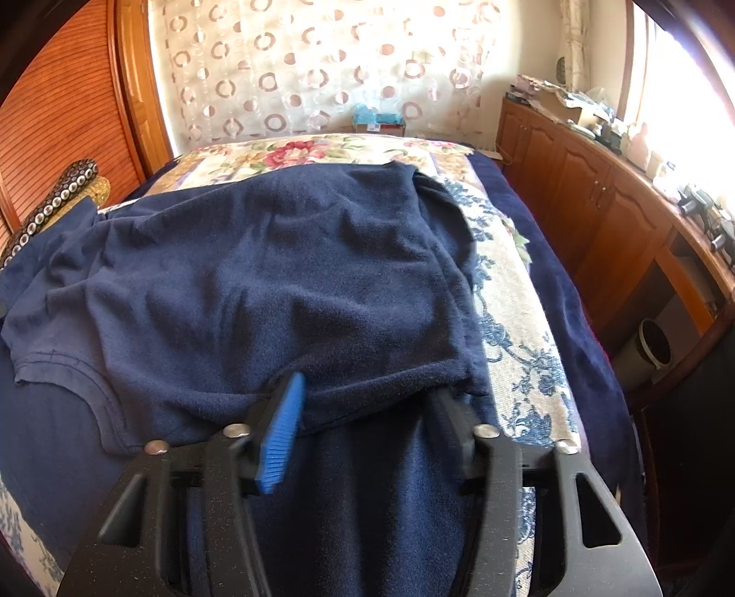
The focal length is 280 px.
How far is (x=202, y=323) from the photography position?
5.33 inches

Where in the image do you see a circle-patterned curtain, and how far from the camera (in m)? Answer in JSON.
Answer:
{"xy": [299, 69], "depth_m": 1.322}

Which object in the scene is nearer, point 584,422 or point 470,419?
point 470,419

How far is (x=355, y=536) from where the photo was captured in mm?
78

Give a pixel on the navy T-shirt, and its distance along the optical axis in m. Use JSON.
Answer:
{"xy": [276, 276], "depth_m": 0.157}

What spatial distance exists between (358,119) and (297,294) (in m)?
1.796

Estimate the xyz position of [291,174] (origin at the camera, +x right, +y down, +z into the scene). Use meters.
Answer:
(-0.056, -0.106, 0.211)

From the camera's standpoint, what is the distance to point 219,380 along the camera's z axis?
12.0 cm

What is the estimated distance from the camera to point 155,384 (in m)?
0.111

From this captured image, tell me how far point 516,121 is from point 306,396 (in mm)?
1976

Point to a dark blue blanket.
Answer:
(60, 441)

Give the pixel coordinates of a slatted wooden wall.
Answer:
(55, 120)

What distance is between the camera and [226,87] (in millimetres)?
1350

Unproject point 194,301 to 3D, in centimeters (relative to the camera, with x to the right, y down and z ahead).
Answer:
(-9.7, -0.2, 14.7)

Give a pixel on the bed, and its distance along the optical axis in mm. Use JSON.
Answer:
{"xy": [519, 322], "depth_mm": 147}

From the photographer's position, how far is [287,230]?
0.600ft

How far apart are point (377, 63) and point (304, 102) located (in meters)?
0.545

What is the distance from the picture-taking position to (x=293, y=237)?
179 millimetres

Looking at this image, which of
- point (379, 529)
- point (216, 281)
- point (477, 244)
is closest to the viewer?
point (379, 529)

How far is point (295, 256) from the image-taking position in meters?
0.169

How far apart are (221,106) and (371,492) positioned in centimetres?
223.0

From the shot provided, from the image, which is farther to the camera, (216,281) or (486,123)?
(486,123)
